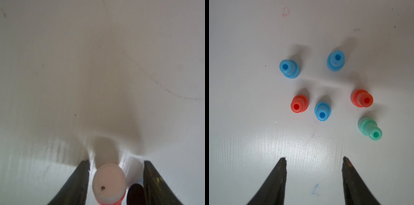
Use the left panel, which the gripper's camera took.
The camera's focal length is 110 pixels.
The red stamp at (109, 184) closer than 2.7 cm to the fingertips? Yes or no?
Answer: yes
